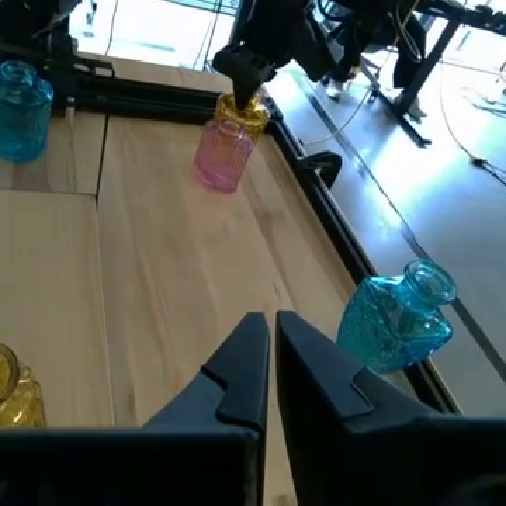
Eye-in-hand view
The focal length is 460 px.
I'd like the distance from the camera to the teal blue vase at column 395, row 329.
39cm.
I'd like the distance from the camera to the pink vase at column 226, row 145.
57cm.
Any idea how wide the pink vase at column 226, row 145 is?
7cm.
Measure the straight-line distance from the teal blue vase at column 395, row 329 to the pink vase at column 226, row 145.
30cm.
